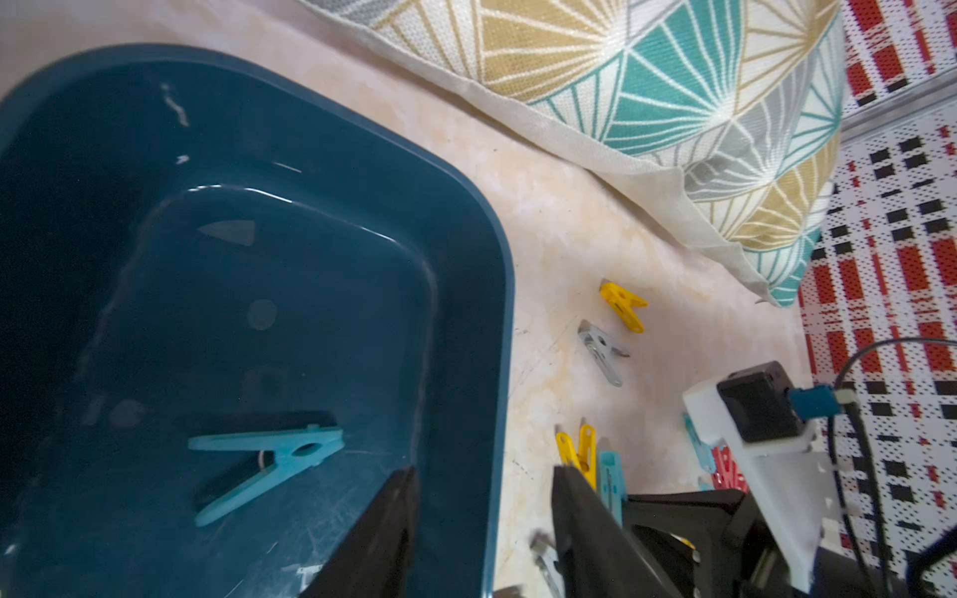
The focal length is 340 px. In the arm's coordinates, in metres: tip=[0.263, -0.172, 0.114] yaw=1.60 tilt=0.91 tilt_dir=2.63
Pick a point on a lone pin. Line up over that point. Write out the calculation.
Lone pin: pixel (269, 461)
Where the gripper would land: (378, 446)
Offset right in the picture ≈ -0.047 m
Offset up in the picture ≈ -0.003 m
Picture right, in the arm's axes = (cos(yaw), sin(yaw)) = (cos(1.60), sin(1.60)) = (-0.029, 1.000)
Picture up, in the arm's axes = (-sin(yaw), cos(yaw)) = (-1.000, -0.029)
Move = offset right × picture right + offset up × picture up = -0.047 × (-0.029, 1.000) + (-0.003) × (-1.000, -0.029) = (0.004, -0.047) m
Goal = tip + move = (0.263, -0.172) + (0.004, -0.047) = (0.267, -0.219) m
Length of the move = √(0.004² + (-0.047)²) = 0.047 m
Lined up before the move (within 0.02 m)? 0.047 ≥ 0.02, so no
